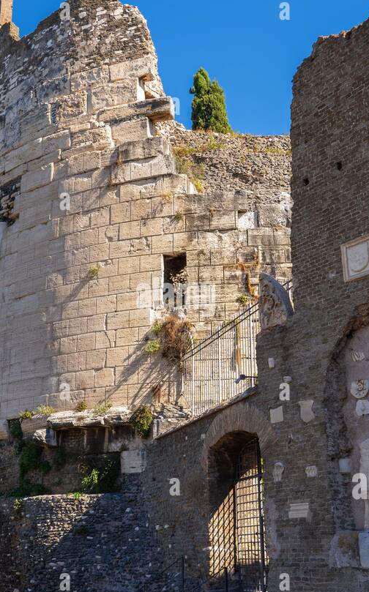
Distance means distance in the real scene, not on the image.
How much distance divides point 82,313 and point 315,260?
6684 millimetres

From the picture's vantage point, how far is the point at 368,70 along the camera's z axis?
9737 mm

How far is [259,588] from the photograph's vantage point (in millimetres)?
10601

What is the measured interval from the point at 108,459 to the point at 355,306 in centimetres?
637

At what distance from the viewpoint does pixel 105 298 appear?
1526 centimetres

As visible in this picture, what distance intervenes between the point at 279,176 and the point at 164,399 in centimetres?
564

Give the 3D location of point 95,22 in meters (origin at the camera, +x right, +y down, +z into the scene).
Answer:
(-1.91, -5.86, 17.61)

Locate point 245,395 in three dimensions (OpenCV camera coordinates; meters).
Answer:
(0.80, 1.30, 10.51)

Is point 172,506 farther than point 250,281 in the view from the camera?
No

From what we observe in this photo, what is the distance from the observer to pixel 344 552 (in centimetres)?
848

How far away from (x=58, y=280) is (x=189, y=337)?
3112 millimetres

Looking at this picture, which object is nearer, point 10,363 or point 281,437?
point 281,437

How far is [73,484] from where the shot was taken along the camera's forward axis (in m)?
13.9

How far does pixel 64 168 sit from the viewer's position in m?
16.8

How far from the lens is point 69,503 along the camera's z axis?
13.2 m

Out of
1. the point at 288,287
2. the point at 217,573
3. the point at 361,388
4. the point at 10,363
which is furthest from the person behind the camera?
the point at 10,363

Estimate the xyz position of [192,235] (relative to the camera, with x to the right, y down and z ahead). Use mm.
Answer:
(157, -1135, 15239)

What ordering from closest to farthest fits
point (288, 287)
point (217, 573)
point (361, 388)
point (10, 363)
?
point (361, 388)
point (217, 573)
point (288, 287)
point (10, 363)

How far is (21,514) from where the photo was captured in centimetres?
1356

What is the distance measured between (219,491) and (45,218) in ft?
25.5

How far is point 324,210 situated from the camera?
9832 mm

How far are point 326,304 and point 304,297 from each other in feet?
1.32

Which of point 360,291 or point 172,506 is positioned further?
point 172,506
